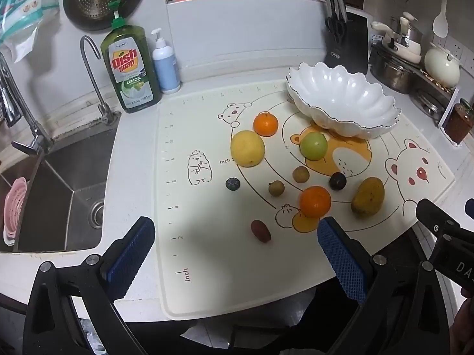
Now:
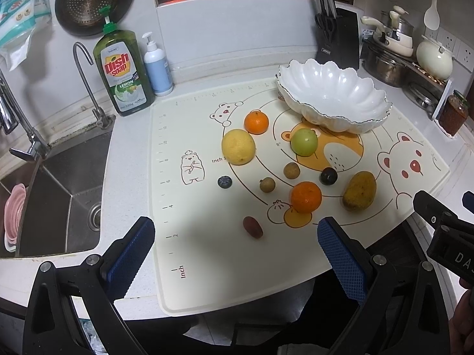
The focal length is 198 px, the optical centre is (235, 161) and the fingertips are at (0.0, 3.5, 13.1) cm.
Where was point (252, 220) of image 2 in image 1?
[260, 223]
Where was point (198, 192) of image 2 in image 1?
[205, 193]
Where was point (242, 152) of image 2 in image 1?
[251, 155]
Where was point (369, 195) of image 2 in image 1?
[377, 201]
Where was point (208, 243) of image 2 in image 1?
[211, 246]
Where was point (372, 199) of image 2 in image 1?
[379, 205]
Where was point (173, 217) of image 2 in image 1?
[178, 218]
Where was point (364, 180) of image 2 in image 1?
[373, 186]
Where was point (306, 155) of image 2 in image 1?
[315, 159]
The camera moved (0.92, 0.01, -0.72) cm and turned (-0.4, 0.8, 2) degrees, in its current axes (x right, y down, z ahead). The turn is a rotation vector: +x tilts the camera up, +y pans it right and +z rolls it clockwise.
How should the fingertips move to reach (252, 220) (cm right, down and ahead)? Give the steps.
Same point in image 1: (260, 223)
Lens distortion: small
Without the rotation = (260, 223) rotated by (0.4, -0.8, -2) degrees = (259, 221)
Shift in x = 259 - 252 = 7 px, too small to triangulate
Estimated depth ≈ 25.5 cm
Right of the camera ≈ 2.2 cm
Down from the camera ≈ 7.8 cm
Offset = (right, down, depth) - fingertips = (2.2, 7.8, 25.5) - (0.0, 3.5, 13.1) = (2.2, 4.3, 12.4) cm
Between the fingers? no
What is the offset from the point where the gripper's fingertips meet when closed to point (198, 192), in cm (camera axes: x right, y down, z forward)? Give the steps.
Same point in image 1: (205, 193)
Lens distortion: small
Without the rotation = (205, 193) rotated by (0.4, -0.8, -2) degrees = (203, 193)
Shift in x = 203 - 198 = 5 px, too small to triangulate
Estimated depth ≈ 30.5 cm
Right of the camera = (x - centre x) × depth / focal length = (198 - 235) × 30.5 / 198 = -5.7 cm
Down from the camera = (y - centre y) × depth / focal length = (192 - 161) × 30.5 / 198 = 4.8 cm
Offset = (right, down, depth) - fingertips = (-5.7, 4.8, 30.5) - (0.0, 3.5, 13.1) = (-5.7, 1.3, 17.4) cm
Between the fingers? no
